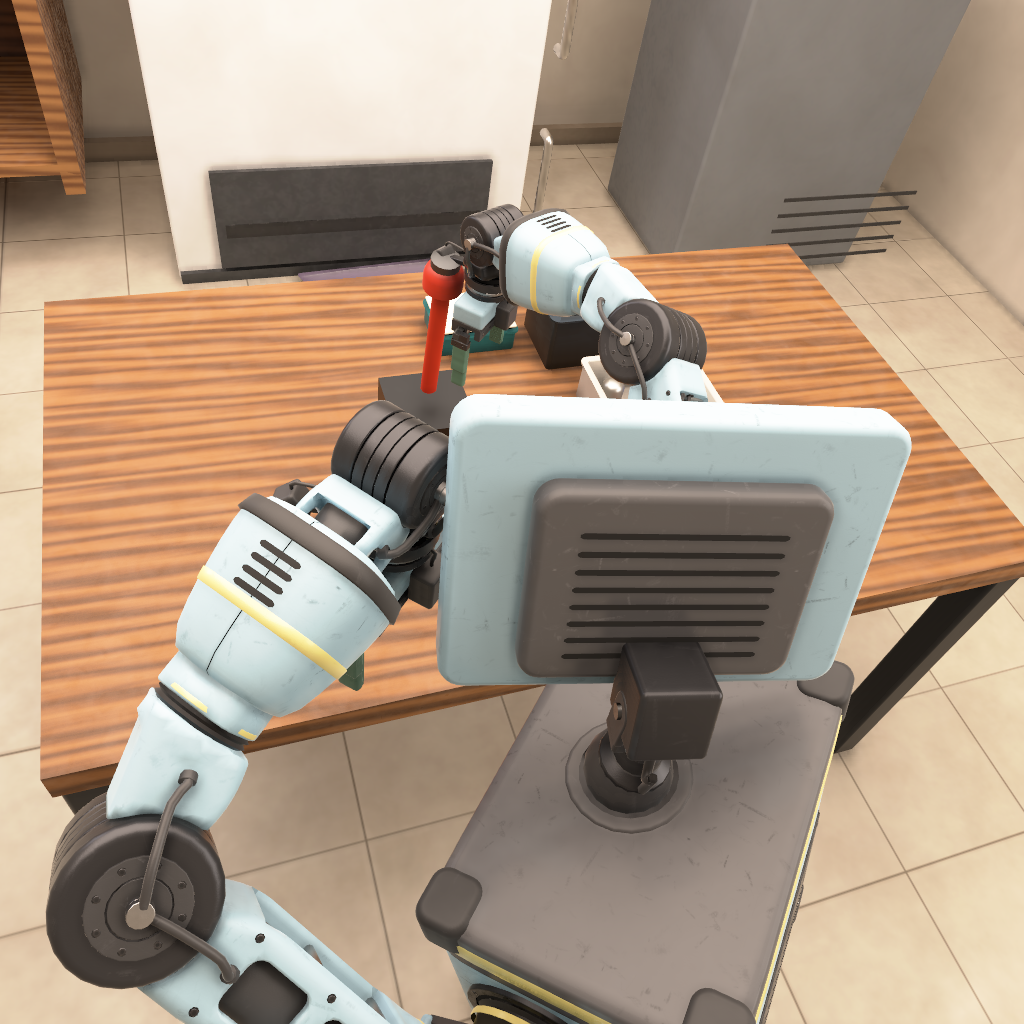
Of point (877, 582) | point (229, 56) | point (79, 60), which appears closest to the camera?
point (877, 582)

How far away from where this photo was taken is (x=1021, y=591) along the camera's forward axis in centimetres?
269.9

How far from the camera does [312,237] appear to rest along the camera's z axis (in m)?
3.116

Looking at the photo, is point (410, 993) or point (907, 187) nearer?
point (410, 993)

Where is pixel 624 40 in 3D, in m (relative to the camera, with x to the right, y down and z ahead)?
(0.504, -2.112, 3.946)

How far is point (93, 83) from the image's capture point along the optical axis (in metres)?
3.420

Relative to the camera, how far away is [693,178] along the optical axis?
321.1 cm

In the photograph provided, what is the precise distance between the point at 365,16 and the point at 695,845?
8.831 feet

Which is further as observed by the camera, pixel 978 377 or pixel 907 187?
pixel 907 187

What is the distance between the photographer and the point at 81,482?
4.762 feet

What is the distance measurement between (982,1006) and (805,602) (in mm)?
1827

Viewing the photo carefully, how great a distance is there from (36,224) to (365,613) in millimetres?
3323

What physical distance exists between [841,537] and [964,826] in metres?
1.942

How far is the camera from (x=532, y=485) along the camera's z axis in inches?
22.42

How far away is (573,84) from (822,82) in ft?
4.460

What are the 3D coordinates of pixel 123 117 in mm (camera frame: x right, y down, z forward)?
(-1564, -1589, 3548)

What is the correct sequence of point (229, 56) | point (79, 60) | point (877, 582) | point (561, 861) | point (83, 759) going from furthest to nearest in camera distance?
point (79, 60)
point (229, 56)
point (877, 582)
point (83, 759)
point (561, 861)

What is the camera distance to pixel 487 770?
2.109 m

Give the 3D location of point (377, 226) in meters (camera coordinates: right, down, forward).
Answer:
(-0.482, -1.023, 3.158)

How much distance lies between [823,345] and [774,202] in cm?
166.8

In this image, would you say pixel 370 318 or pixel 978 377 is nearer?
pixel 370 318

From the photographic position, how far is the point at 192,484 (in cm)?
147.9

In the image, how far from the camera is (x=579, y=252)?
3.430ft
